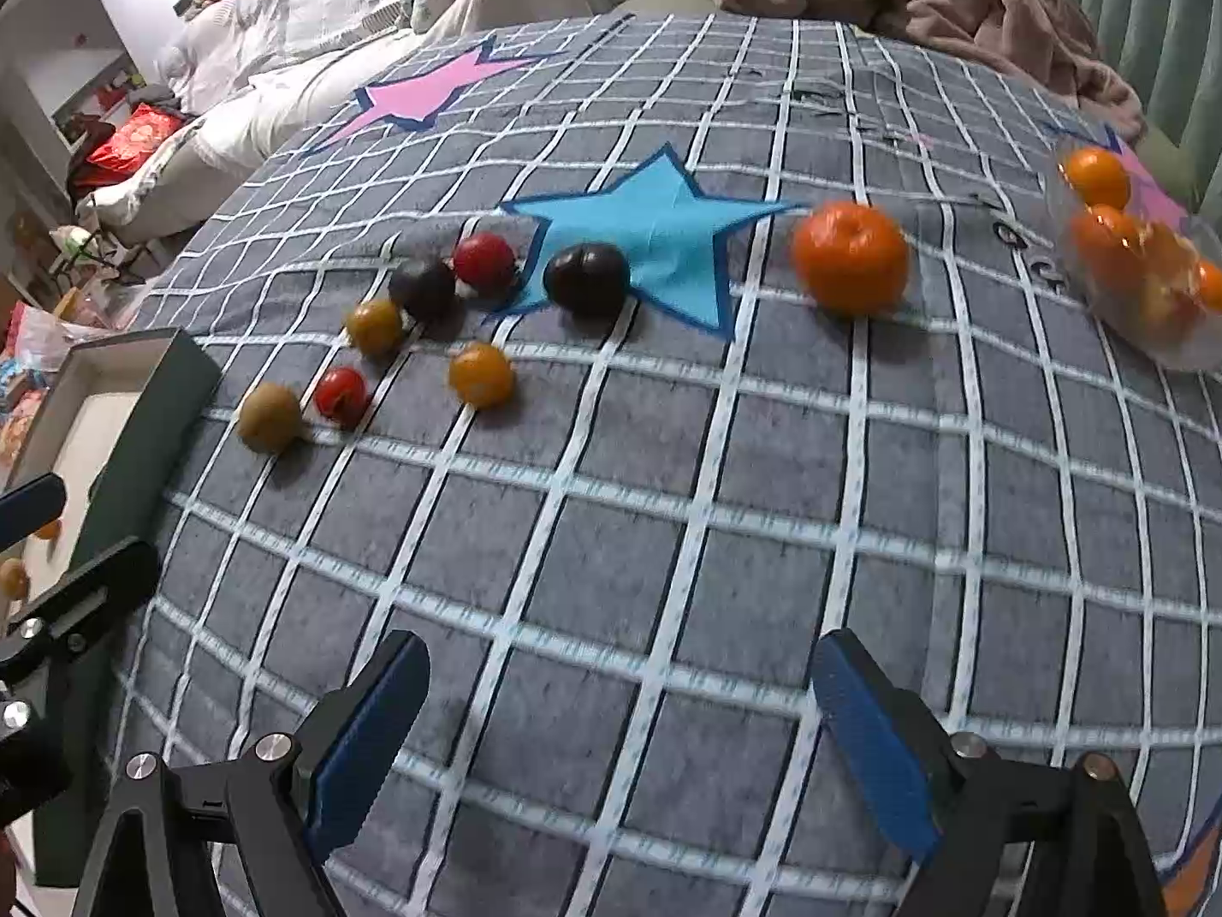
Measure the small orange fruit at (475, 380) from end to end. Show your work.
Physical size ≈ 1.9 cm
Opposite edges: (458, 394), (507, 357)
Apparent size = sqrt((507 - 458)^2 + (394 - 357)^2) = 61 px
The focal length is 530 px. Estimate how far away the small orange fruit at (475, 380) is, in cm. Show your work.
Distance from the camera = focal length * physical size / apparent size = 530 * 1.9 / 61 = 16.5 cm
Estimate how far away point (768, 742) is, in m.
0.109
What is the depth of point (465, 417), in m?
0.161
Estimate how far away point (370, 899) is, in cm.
10.0
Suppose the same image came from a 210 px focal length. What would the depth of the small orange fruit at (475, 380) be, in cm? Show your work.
Distance from the camera = focal length * physical size / apparent size = 210 * 1.9 / 61 = 6.5 cm
